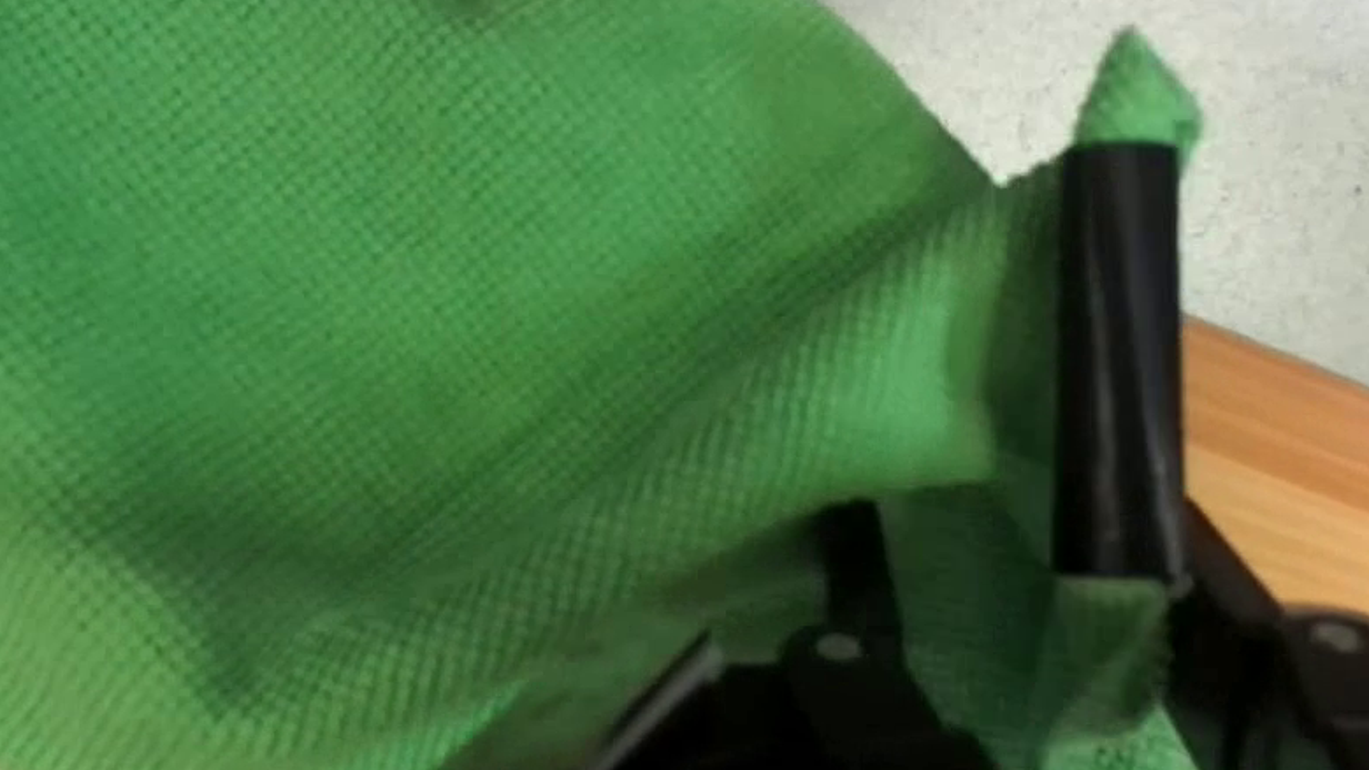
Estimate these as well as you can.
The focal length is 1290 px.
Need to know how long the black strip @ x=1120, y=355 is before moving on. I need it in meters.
I'd say 0.046 meters.

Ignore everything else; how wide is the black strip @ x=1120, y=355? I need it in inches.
My estimate is 0.5 inches.

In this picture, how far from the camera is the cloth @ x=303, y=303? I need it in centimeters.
Maybe 15.7 centimeters.

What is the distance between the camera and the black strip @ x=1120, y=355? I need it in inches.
The camera is 5.2 inches from the black strip @ x=1120, y=355.

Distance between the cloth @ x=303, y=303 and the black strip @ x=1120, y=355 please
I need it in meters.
~0.097 meters

